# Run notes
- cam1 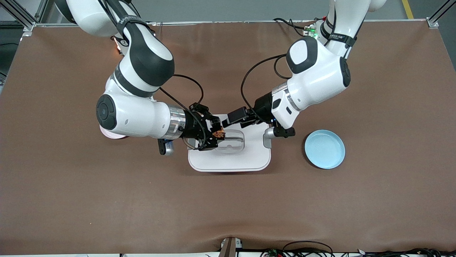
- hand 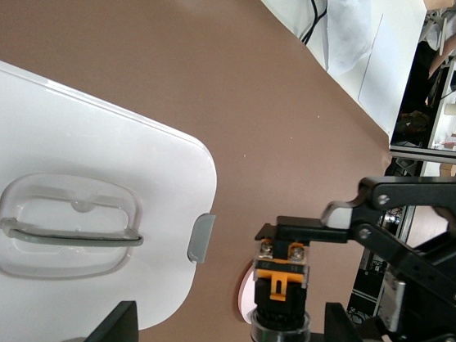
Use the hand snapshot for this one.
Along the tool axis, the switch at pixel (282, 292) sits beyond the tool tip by 3.0 cm.
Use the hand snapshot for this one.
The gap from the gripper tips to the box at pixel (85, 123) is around 21.8 cm.
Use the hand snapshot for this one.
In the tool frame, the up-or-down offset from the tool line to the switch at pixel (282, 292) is 0.3 cm up.
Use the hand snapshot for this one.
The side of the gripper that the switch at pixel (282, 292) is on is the right.
